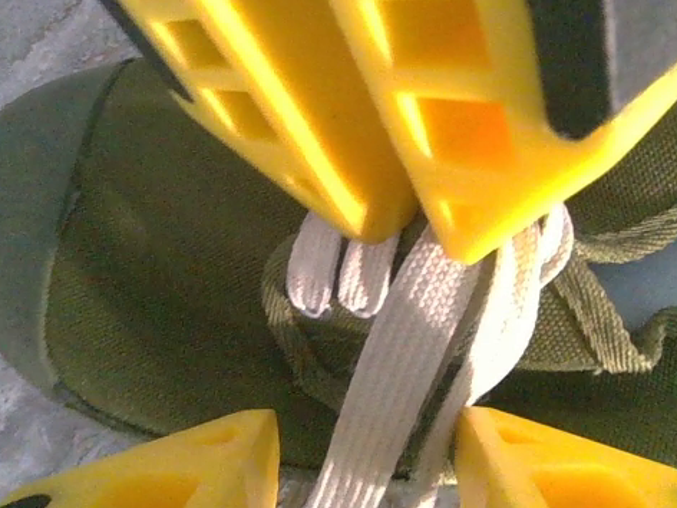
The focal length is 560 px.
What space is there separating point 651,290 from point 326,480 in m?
0.070

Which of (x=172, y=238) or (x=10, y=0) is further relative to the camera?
(x=10, y=0)

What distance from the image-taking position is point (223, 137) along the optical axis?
8.5 centimetres

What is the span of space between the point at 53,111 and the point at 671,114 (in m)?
0.141

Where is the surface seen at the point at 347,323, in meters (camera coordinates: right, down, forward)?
(0.002, 0.014, 0.111)

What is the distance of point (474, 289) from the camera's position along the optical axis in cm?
8.2

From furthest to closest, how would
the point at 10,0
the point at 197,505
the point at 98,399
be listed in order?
the point at 10,0, the point at 98,399, the point at 197,505

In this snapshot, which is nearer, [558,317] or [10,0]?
[558,317]

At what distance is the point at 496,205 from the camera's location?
0.062 metres

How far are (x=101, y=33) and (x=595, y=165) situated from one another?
7.96 inches

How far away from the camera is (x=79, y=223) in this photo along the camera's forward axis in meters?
0.132

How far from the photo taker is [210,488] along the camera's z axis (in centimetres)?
6.8

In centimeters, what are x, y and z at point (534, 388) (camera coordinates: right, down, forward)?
(3.6, 2.5, 10.4)

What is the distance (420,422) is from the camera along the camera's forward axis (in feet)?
0.308

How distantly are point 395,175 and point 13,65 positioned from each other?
184 mm

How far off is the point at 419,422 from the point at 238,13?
6.7 cm

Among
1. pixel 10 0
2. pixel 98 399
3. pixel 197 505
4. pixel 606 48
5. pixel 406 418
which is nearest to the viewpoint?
pixel 606 48

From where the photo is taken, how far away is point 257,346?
11.9cm

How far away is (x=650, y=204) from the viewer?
0.101 metres

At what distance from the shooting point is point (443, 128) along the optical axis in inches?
2.41

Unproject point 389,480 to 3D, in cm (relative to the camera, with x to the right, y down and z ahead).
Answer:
(0.8, 3.7, 9.4)

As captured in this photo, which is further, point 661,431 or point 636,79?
point 661,431

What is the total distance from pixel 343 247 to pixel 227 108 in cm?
3.3
